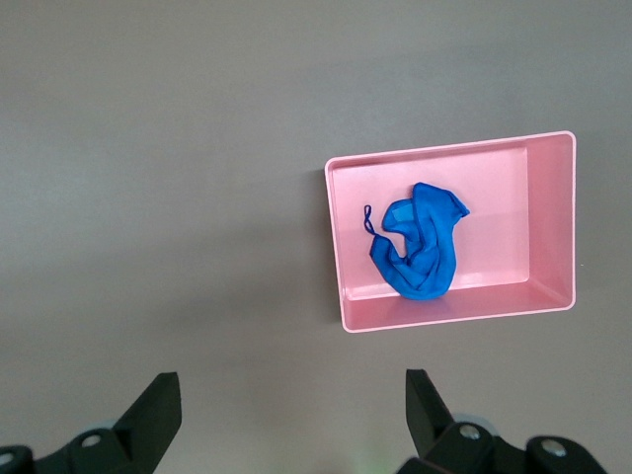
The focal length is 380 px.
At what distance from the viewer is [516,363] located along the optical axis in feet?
2.12

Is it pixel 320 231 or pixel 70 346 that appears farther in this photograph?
pixel 70 346

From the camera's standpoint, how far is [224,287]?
628 mm

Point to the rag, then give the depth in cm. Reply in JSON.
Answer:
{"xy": [420, 248], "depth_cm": 58.6}

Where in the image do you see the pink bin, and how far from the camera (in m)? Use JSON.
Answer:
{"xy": [548, 227], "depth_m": 0.554}

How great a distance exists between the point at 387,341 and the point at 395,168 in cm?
28.6

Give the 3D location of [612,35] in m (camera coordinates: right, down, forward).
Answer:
(0.425, -0.294, 0.548)

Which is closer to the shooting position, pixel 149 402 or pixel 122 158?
pixel 149 402

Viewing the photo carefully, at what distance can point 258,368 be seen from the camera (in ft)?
2.15

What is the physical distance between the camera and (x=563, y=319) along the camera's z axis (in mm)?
629

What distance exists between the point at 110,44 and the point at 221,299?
42.3cm

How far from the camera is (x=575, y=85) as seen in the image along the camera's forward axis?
0.56m

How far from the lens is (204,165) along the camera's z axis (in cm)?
59.3

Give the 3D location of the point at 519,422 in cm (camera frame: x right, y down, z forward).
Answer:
(35.4, 32.3, 66.5)

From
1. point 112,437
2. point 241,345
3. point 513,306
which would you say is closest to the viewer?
point 112,437

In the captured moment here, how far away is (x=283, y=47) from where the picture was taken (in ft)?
1.83

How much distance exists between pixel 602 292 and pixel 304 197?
511mm

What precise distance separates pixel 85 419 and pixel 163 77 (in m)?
0.61

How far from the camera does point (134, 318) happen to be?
2.105 feet
